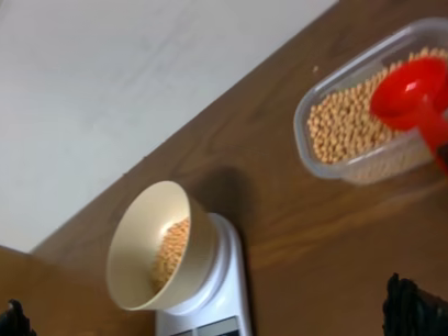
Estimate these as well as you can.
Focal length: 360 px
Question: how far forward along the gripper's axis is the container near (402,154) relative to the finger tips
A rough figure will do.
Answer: Approximately 22 centimeters

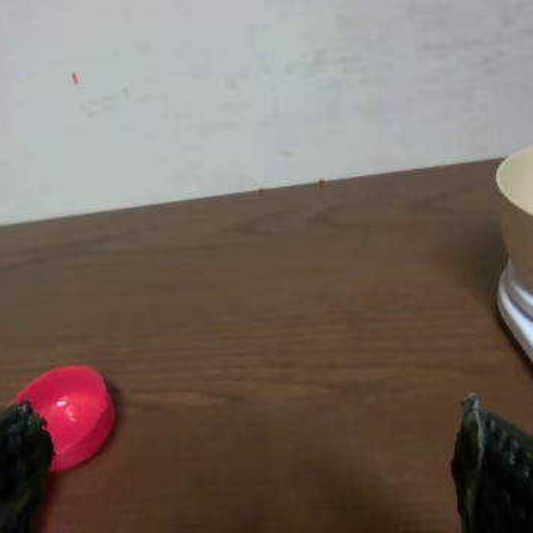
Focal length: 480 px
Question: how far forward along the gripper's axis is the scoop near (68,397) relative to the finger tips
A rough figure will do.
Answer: Approximately 17 centimeters

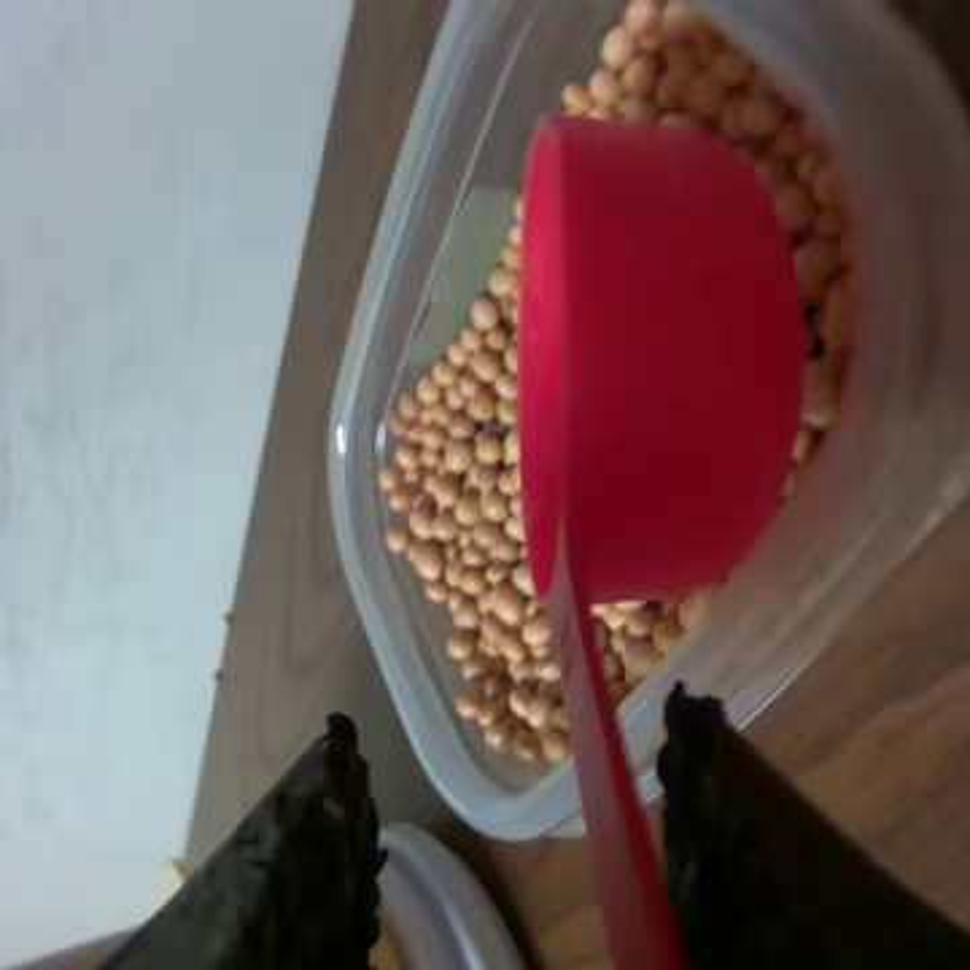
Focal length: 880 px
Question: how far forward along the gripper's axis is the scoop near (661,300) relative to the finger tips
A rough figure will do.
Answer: Approximately 3 centimeters

